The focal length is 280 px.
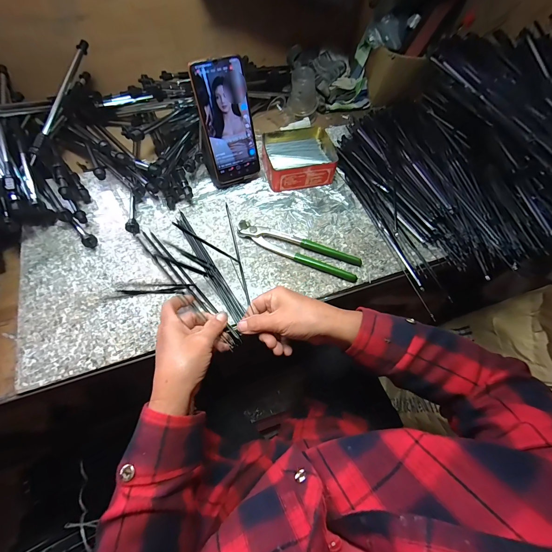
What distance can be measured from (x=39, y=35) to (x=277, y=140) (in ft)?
1.546

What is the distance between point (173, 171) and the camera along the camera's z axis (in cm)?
47.0

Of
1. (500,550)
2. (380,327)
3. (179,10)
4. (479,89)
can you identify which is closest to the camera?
(500,550)

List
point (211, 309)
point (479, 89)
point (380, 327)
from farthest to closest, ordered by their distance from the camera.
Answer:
point (479, 89)
point (211, 309)
point (380, 327)

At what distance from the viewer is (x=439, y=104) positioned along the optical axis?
507 millimetres

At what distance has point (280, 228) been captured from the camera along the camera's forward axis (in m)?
0.464

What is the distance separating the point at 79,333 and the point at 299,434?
0.350m

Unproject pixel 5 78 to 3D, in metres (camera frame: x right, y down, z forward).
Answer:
(-0.505, -0.369, 0.514)

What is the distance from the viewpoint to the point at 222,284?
0.407 m

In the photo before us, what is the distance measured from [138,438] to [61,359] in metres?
0.177

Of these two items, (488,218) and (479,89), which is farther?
(479,89)

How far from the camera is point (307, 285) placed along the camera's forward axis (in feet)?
1.375

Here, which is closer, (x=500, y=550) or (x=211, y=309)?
(x=500, y=550)

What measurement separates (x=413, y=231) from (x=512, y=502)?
37.4 centimetres

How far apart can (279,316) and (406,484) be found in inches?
7.46

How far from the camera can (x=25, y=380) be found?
337 mm

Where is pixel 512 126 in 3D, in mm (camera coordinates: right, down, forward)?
(380, -241, 442)

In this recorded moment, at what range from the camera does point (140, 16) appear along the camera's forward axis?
0.539 meters

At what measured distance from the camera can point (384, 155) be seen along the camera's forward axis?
509 mm

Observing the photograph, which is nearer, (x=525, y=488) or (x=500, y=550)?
(x=500, y=550)

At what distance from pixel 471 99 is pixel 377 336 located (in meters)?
0.472

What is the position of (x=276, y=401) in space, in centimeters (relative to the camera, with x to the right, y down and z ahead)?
(0.0, 26.3, 57.4)

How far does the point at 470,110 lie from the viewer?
480mm
